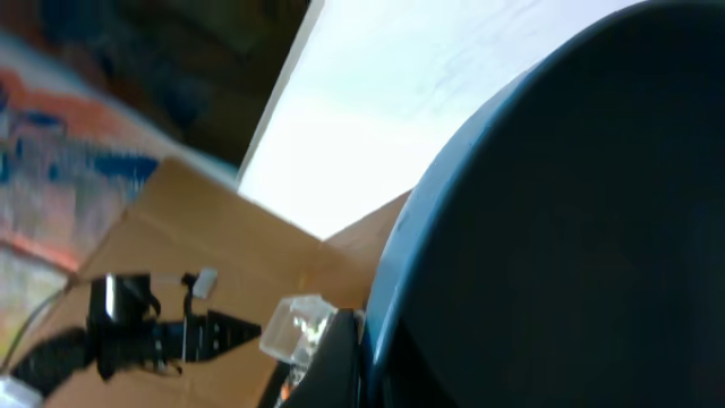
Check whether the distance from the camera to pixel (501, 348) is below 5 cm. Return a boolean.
False

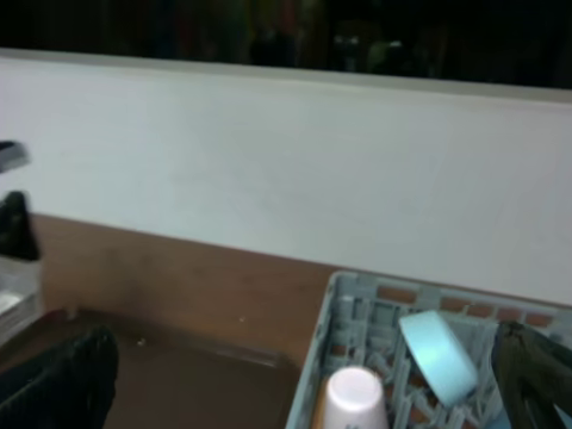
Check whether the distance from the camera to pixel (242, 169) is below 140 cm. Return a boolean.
True

